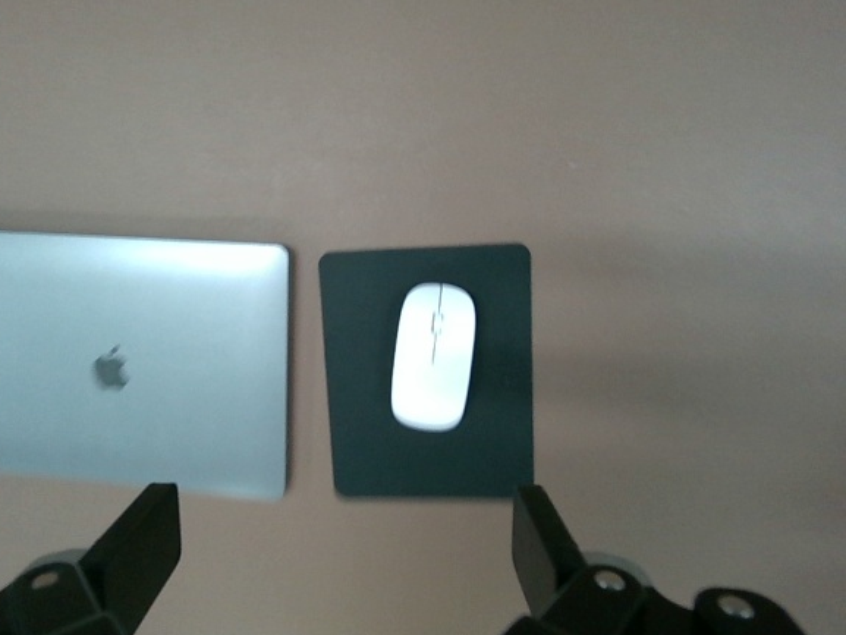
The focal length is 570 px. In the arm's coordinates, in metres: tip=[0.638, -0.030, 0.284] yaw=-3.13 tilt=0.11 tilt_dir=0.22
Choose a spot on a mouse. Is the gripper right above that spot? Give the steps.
Mouse: pixel (433, 352)
Where the gripper would land: (406, 340)
Offset right in the picture: about 0.021 m
Offset up in the picture: about -0.009 m
Picture right, in the arm's axes = (cos(yaw), sin(yaw)) = (cos(-3.13), sin(-3.13)) = (-1.000, -0.012)
Picture up, in the arm's axes = (-sin(yaw), cos(yaw)) = (0.012, -1.000)
Move = offset right * picture right + offset up * picture up = 0.021 * (-1.000, -0.012) + (-0.009) * (0.012, -1.000) = (-0.021, 0.009) m
New position = tip + move = (0.638, -0.030) + (-0.021, 0.009) = (0.617, -0.021) m
Length of the move = sqrt((-0.021)^2 + 0.009^2) = 0.023 m
Lined up (within 0.02 m)? 0.023 >= 0.02, so no
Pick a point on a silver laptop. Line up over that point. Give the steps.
Silver laptop: pixel (123, 360)
Where the gripper would land: (406, 340)
Offset right in the picture: about -0.234 m
Offset up in the picture: about -0.017 m
Picture right, in the arm's axes = (cos(yaw), sin(yaw)) = (cos(-3.13), sin(-3.13)) = (-1.000, -0.012)
Picture up, in the arm's axes = (-sin(yaw), cos(yaw)) = (0.012, -1.000)
Move = offset right * picture right + offset up * picture up = -0.234 * (-1.000, -0.012) + (-0.017) * (0.012, -1.000) = (0.234, 0.020) m
New position = tip + move = (0.638, -0.030) + (0.234, 0.020) = (0.872, -0.010) m
Length of the move = sqrt(0.234^2 + 0.020^2) = 0.235 m
Lined up before moving (within 0.02 m)? 0.235 >= 0.02, so no
